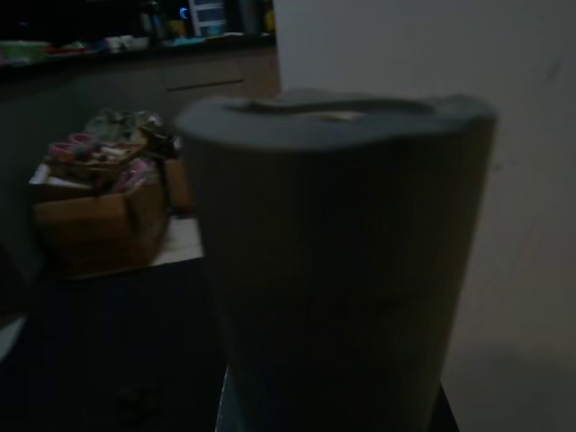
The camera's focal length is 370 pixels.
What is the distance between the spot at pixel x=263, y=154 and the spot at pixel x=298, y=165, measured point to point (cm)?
0.9 centimeters

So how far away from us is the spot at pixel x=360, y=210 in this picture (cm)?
9.5 centimeters

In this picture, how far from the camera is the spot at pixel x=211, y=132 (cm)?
9.9 centimeters

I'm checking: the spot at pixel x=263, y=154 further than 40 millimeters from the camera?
Yes

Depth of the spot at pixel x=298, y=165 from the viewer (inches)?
3.5 inches

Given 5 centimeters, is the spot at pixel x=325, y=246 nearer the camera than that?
No

